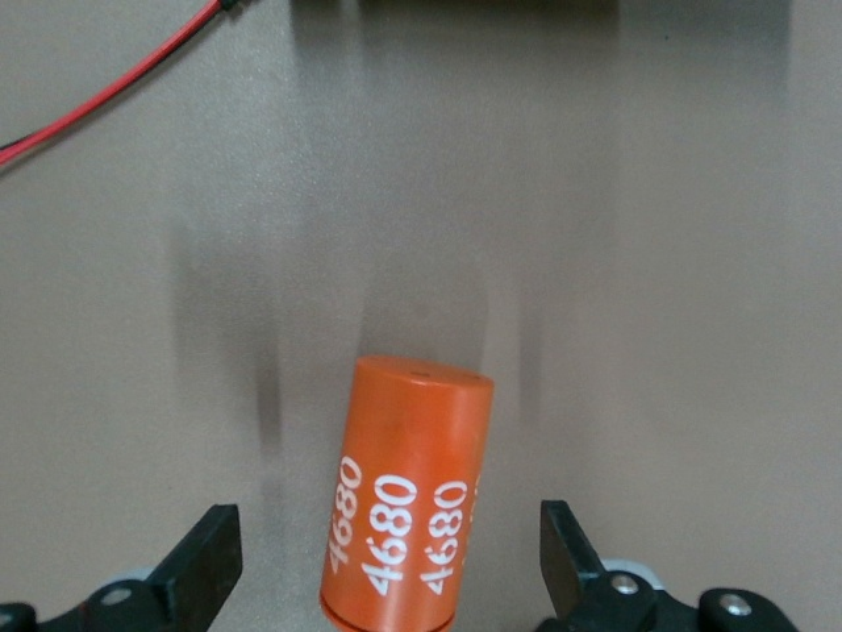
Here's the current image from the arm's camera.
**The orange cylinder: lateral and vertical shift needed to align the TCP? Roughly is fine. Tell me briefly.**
About 6mm to the right and 24mm up.

